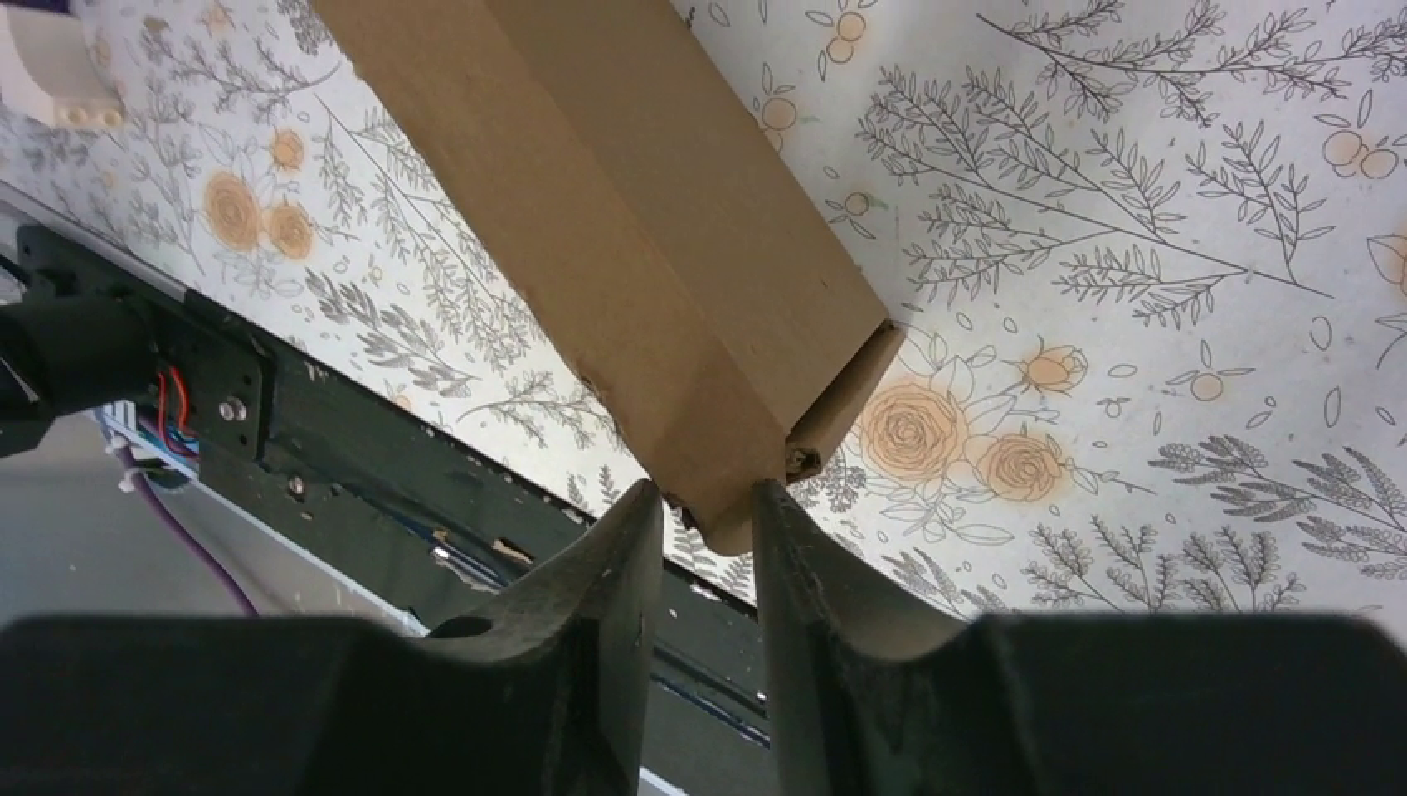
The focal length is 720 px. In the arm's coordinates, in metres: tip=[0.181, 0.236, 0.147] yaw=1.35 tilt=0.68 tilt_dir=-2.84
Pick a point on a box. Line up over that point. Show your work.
Box: at (623, 189)
Going straight down, the gripper lands at: (706, 494)
Offset right in the picture ~ -0.019 m
Offset up in the picture ~ 0.060 m
Picture right, in the arm's axes = (cos(yaw), sin(yaw)) = (cos(1.35), sin(1.35)) = (0.219, 0.976)
Picture up, in the arm's axes = (-sin(yaw), cos(yaw)) = (-0.976, 0.219)
Move = offset right * picture right + offset up * picture up = -0.019 * (0.219, 0.976) + 0.060 * (-0.976, 0.219) = (-0.063, -0.005) m
New position = tip + move = (0.181, 0.236) + (-0.063, -0.005) = (0.118, 0.231) m
Length of the move = sqrt((-0.063)**2 + (-0.005)**2) = 0.063 m
Lined up before the move (within 0.02 m)? 0.063 >= 0.02, so no
